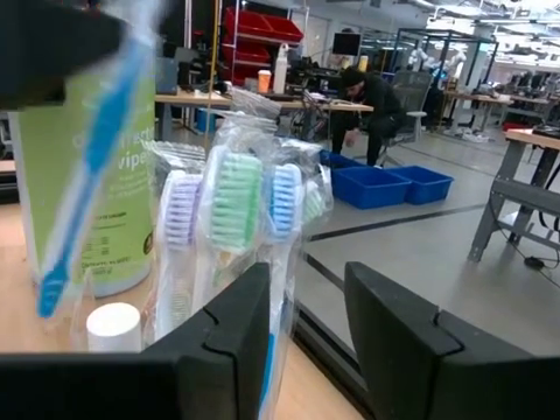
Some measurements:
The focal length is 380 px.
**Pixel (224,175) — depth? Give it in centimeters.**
12.5 centimeters.

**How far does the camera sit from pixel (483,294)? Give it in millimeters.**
2042 millimeters.

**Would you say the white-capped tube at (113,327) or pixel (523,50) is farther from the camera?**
Pixel (523,50).

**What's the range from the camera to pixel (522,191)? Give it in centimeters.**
211.2 centimeters.

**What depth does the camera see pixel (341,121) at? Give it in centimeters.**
316.9 centimeters.

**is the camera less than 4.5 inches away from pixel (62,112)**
No.

